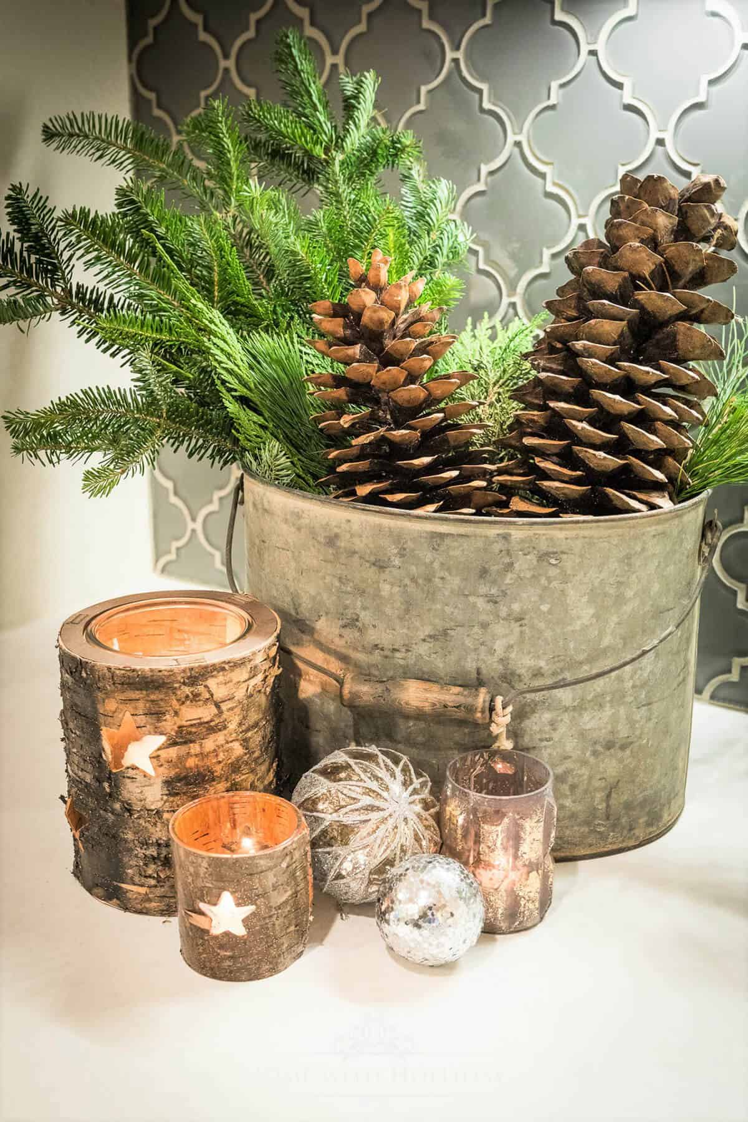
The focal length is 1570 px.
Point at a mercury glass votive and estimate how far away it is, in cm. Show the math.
Pixel: (502, 831)
Edges: (485, 751), (522, 930)
Size in pixels = √((522 - 485)² + (930 - 751)²) = 183 px
Actual size ≈ 10.2 cm
Distance from the camera = focal length × actual size / size in pixels = 1570 × 10.2 / 183 = 87.5 cm
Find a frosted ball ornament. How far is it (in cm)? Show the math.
Pixel: (364, 819)
Edges: (340, 902), (386, 751)
Size in pixels = √((386 - 340)² + (902 - 751)²) = 158 px
Actual size ≈ 8.9 cm
Distance from the camera = focal length × actual size / size in pixels = 1570 × 8.9 / 158 = 88.4 cm
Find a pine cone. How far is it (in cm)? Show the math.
Pixel: (627, 353)
Edges: (570, 514), (697, 177)
Size in pixels = √((697 - 570)² + (514 - 177)²) = 360 px
Actual size ≈ 21.1 cm
Distance from the camera = focal length × actual size / size in pixels = 1570 × 21.1 / 360 = 92.0 cm
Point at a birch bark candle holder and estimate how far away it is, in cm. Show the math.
Pixel: (159, 728)
Edges: (103, 901), (204, 594)
Size in pixels = √((204 - 103)² + (901 - 594)²) = 323 px
Actual size ≈ 18.2 cm
Distance from the camera = focal length × actual size / size in pixels = 1570 × 18.2 / 323 = 88.5 cm
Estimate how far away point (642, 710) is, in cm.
93.5
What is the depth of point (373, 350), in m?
0.923
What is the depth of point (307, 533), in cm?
93.1
